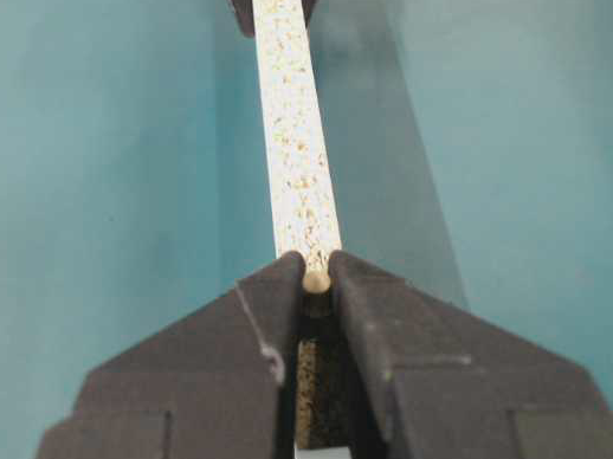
What's the distance to the spot at (55,388) from the camera position?
Approx. 193 millimetres.
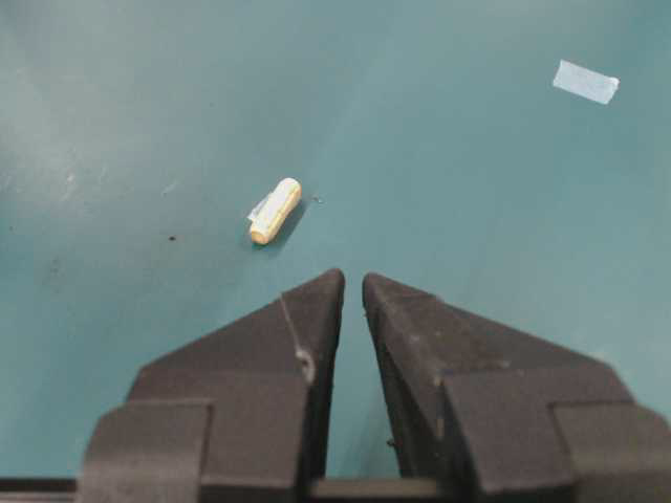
What's the distance to the spot at (99,401) from the camera position?
Approx. 176 millimetres.
